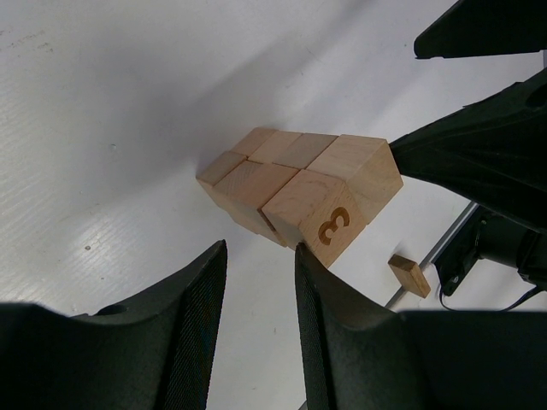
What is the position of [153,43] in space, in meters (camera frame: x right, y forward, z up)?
(-0.071, 0.198, 0.097)

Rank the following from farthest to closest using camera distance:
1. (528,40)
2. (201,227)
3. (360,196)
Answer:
(201,227) > (528,40) > (360,196)

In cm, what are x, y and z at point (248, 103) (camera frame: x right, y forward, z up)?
(-1.7, 24.1, 7.5)

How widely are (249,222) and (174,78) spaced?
0.10m

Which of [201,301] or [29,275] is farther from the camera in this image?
[29,275]

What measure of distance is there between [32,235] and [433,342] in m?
0.22

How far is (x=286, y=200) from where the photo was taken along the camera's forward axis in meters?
0.15

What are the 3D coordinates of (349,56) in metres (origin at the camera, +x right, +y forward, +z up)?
(0.065, 0.282, 0.128)

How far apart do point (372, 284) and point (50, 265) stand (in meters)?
0.31

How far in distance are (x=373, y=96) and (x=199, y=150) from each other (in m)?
0.18

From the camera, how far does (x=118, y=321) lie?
6.1cm

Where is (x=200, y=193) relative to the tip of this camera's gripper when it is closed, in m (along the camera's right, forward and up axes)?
(-0.045, 0.087, 0.027)

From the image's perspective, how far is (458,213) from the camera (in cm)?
44.8

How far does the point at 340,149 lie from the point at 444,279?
1.210 ft

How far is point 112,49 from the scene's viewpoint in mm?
187

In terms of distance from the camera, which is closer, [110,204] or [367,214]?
[367,214]

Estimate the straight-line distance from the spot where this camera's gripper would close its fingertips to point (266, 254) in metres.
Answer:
0.13

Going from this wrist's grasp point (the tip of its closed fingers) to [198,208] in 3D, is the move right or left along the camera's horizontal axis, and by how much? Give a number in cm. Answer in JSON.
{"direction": "left", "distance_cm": 4.6}

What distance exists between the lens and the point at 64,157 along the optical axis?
0.19m

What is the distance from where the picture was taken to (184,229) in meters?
0.24

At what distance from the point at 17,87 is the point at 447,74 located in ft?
1.26

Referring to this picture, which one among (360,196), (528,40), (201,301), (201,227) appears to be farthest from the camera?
(201,227)

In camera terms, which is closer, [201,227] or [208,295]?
[208,295]

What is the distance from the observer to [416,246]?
408 mm

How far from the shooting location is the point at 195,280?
0.10m

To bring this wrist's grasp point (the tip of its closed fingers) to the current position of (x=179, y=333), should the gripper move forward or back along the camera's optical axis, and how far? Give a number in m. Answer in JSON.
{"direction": "back", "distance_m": 0.071}

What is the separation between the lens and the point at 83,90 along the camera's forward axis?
0.18m
